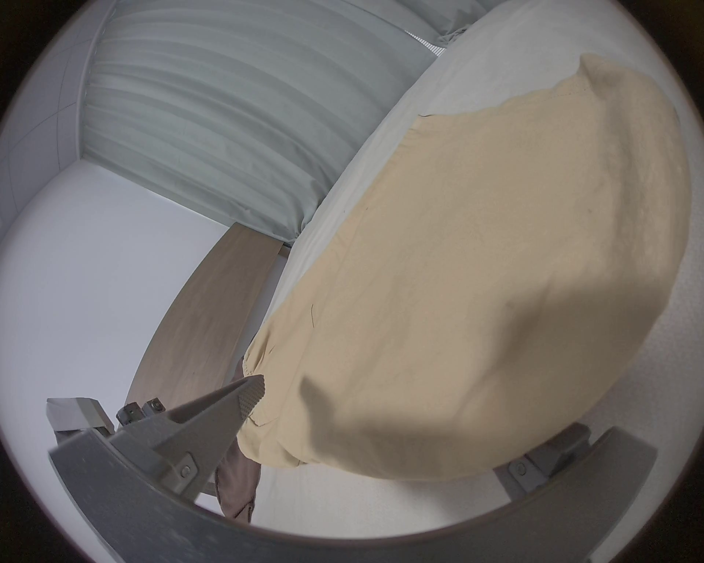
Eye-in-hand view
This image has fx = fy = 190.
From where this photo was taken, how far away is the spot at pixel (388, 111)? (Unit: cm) Roughly 72.3cm.
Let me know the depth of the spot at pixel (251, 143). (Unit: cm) It's 83.6cm away.
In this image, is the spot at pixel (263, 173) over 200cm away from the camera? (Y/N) N
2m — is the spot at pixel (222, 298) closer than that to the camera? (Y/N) Y
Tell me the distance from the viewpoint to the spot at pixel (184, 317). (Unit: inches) Depth: 28.5in.
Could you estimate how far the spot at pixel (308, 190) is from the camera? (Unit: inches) The camera is 41.2in from the spot at pixel (308, 190).
